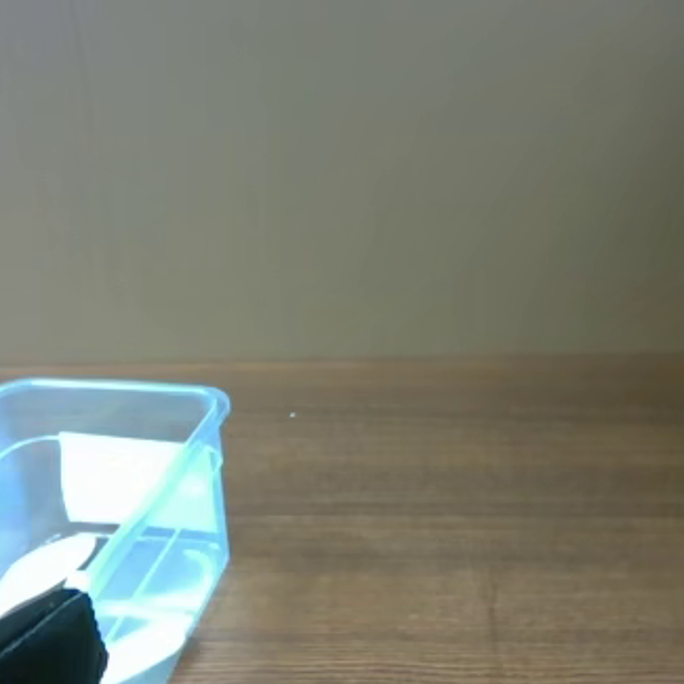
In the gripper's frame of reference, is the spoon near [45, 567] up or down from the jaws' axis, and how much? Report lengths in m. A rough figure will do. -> Down 0.17 metres.
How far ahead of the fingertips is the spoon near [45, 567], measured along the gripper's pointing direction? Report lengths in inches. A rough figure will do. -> 8 inches.
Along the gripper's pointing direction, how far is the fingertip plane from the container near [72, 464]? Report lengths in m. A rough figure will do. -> 0.25 metres.
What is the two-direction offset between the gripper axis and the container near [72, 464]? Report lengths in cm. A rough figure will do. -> Left 20 centimetres, down 13 centimetres.
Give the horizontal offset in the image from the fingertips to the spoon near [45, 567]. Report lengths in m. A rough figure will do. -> Left 0.21 metres.
